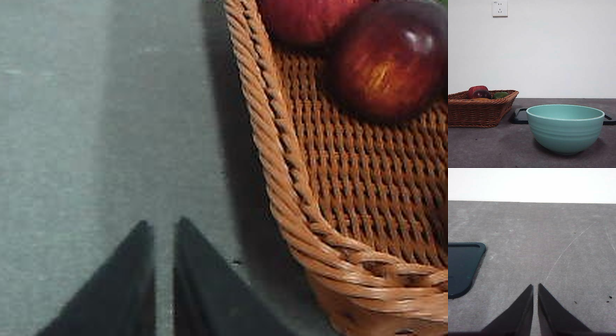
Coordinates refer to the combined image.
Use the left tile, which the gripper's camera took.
For my lab report, what is the width of the dark purple fruit near (394, 54)? No need to be exact. Reply in plain English.
Edge to edge, the dark purple fruit near (394, 54) spans 68 mm.
how far is it the woven basket near (275, 151) to the dark purple fruit near (394, 54)
No need to be exact. Reply in plain English.
The Euclidean distance from the woven basket near (275, 151) to the dark purple fruit near (394, 54) measures 118 mm.
Depth estimate for the woven basket near (275, 151), please. No need to be exact. Reply in plain English.
The estimated depth of the woven basket near (275, 151) from the camera is 241 mm.
